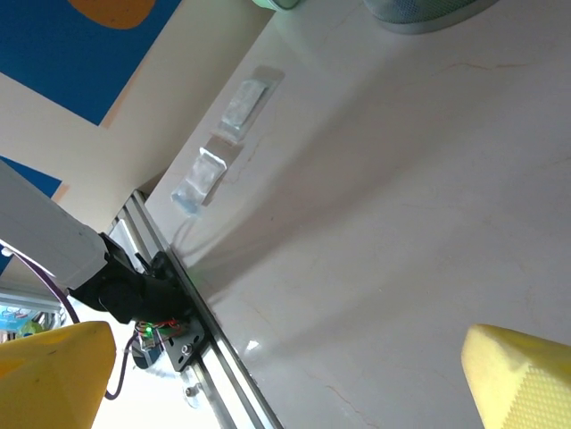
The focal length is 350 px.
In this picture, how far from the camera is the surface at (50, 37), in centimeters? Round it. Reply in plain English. In this image, the depth of the surface at (50, 37) is roughly 54 centimeters.
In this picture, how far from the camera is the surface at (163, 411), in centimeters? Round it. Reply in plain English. In this image, the depth of the surface at (163, 411) is roughly 46 centimeters.
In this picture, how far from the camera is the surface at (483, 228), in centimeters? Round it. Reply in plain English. In this image, the depth of the surface at (483, 228) is roughly 30 centimeters.
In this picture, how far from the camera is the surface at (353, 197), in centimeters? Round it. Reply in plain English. In this image, the depth of the surface at (353, 197) is roughly 39 centimeters.
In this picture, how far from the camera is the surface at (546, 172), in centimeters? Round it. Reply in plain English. In this image, the depth of the surface at (546, 172) is roughly 29 centimeters.
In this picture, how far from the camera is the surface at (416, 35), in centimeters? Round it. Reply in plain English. In this image, the depth of the surface at (416, 35) is roughly 42 centimeters.
